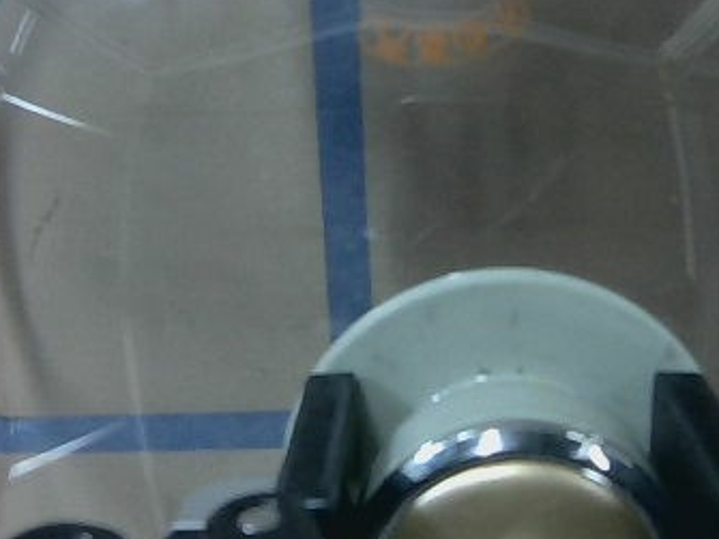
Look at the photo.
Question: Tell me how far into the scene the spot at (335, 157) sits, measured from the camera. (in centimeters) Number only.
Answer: 23.2

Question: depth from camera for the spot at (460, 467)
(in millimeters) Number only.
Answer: 126

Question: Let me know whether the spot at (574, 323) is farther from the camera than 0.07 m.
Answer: Yes

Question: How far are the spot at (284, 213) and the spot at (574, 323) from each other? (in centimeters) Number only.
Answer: 10.6

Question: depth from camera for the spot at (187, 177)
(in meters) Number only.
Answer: 0.237

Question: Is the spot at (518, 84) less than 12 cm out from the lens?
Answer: No

